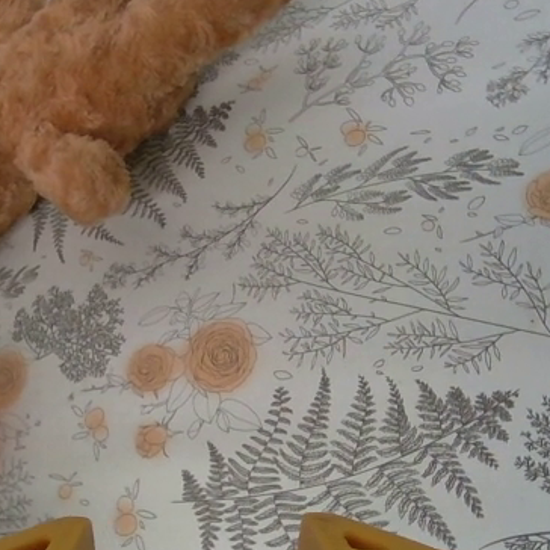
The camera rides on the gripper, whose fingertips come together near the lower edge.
Prompt: Looking at the image, does the brown teddy bear seen at <49, 97> sit to the right of the end effector? Write 1 for yes and 0 for no.
Response: 0

Prompt: Given the wrist camera frame, should the end effector be moved up or down to point directly at the brown teddy bear seen at <49, 97>?
Response: Up.

Prompt: Forward gap along the tool axis between gripper tips and the brown teddy bear seen at <49, 97> in cm?
Response: 28.0 cm.

